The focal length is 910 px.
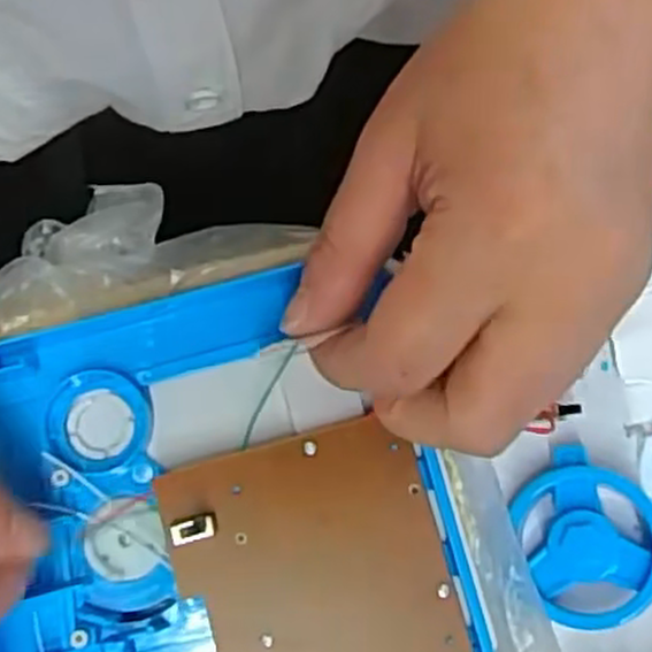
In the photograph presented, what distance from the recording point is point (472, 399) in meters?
0.220

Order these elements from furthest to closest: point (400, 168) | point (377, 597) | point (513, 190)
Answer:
point (377, 597) → point (400, 168) → point (513, 190)

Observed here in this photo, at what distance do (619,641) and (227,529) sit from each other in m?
0.132

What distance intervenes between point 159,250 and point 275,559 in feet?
0.322

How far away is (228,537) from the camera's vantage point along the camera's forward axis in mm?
256

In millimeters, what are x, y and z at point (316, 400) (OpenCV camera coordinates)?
(-3, 22, 272)

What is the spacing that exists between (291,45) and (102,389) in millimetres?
120

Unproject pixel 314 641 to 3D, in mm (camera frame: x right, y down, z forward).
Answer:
(-3, 88, 254)

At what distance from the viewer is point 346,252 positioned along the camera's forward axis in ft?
0.784

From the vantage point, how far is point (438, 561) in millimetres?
256

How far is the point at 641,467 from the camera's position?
0.298 metres

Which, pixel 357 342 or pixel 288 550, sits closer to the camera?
pixel 357 342

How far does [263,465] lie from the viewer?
261mm

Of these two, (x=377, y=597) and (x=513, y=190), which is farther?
(x=377, y=597)

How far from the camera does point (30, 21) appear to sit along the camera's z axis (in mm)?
235

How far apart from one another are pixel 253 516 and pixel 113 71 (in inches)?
5.14

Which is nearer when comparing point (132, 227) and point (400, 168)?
point (400, 168)

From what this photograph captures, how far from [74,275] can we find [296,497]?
9.5cm

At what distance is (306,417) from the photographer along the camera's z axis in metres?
0.271

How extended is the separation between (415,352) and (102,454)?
111 millimetres

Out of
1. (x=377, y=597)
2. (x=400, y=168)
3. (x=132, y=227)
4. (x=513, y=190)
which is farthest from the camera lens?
(x=132, y=227)

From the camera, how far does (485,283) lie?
0.681 feet

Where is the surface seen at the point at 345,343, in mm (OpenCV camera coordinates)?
(5, 4, 230)
